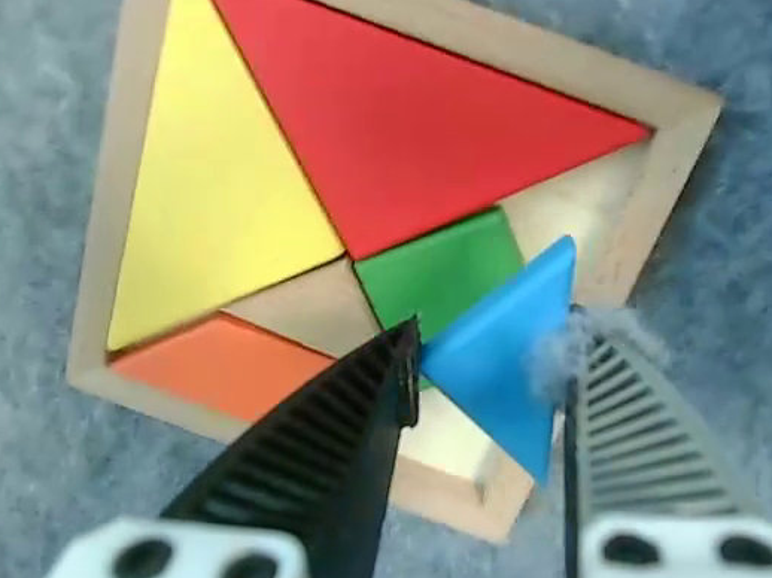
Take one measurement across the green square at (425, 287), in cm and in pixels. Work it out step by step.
Actual size ≈ 3.6 cm
Opposite edges: (373, 309), (518, 251)
Apparent size = √((518 - 373)² + (309 - 251)²) = 156 px
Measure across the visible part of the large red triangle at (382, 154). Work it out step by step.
Actual size ≈ 4.8 cm
Opposite edges: (347, 251), (424, 43)
Apparent size = √((424 - 347)² + (251 - 43)²) = 222 px
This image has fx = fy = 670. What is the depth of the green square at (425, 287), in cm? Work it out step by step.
Depth = focal length × actual size / apparent size = 670 × 3.6 / 156 = 15.5 cm
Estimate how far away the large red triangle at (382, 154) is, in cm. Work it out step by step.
Depth = focal length × actual size / apparent size = 670 × 4.8 / 222 = 14.5 cm
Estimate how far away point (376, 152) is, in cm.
14.3
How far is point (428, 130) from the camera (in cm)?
14.0
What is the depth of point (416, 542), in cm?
19.1
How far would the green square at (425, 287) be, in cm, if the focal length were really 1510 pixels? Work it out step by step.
Depth = focal length × actual size / apparent size = 1510 × 3.6 / 156 = 34.8 cm
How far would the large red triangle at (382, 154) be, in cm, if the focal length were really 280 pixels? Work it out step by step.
Depth = focal length × actual size / apparent size = 280 × 4.8 / 222 = 6.1 cm
